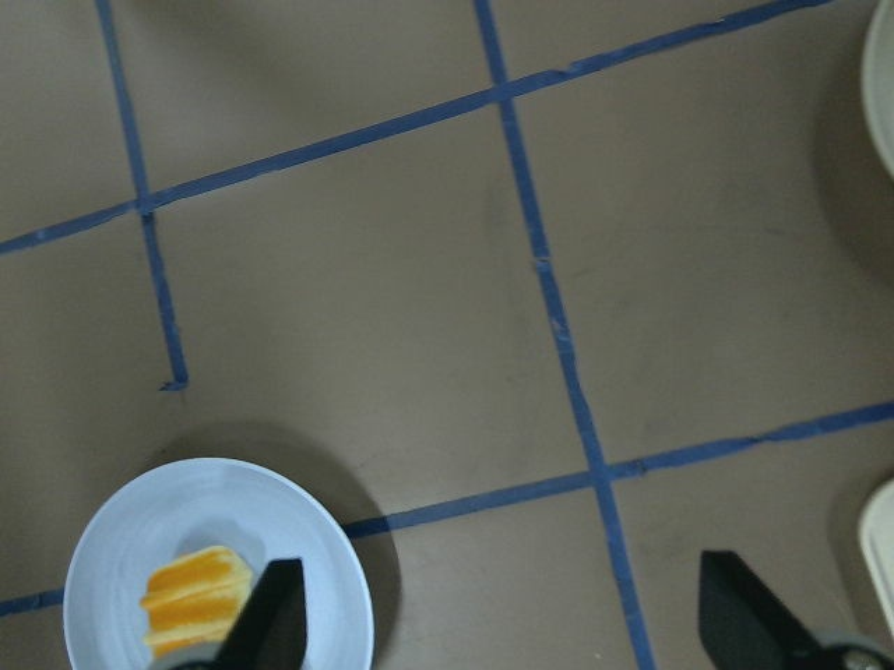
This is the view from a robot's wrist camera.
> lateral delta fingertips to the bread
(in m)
0.160 m left
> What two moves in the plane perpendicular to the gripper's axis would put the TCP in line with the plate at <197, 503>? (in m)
0.174 m left; 0.078 m down
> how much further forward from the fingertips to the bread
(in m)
approx. 0.206 m
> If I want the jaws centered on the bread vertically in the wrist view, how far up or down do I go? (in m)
0.117 m down
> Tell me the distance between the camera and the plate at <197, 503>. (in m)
approx. 0.415 m
